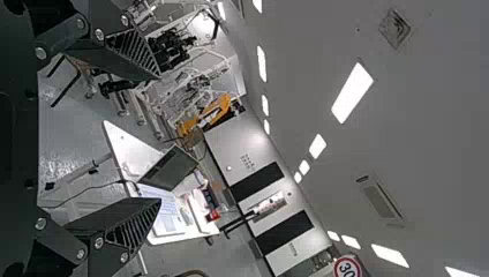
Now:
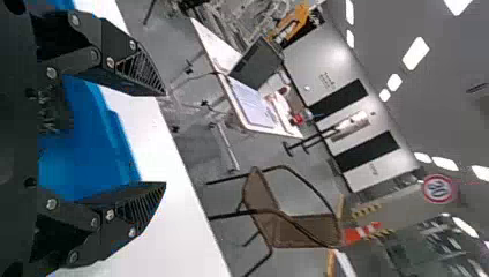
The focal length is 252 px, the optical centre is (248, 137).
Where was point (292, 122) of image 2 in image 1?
[208, 219]
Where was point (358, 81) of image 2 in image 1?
[275, 163]
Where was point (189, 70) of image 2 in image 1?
[94, 171]
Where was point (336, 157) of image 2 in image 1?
[257, 239]
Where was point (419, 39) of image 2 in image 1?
[318, 136]
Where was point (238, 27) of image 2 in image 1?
[162, 110]
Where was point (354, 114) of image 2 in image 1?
[273, 195]
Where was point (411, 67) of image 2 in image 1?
[315, 156]
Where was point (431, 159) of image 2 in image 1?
[340, 238]
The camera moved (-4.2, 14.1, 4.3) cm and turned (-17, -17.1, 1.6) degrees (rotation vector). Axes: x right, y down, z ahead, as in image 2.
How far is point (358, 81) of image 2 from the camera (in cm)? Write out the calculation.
Match in image 1: (275, 163)
Lens distortion: small
Without the rotation = (275, 163) rotated by (17, 17.1, -1.6) degrees = (357, 84)
Disparity in y = 84 - 81 = 3 px, too small to triangulate
Estimated depth ≈ 821.3 cm
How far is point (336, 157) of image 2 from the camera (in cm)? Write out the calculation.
Match in image 1: (257, 239)
Lens distortion: small
Without the rotation = (257, 239) rotated by (17, 17.1, -1.6) degrees = (334, 161)
Disparity in y = 161 - 157 = 4 px, too small to triangulate
Estimated depth ≈ 888.6 cm
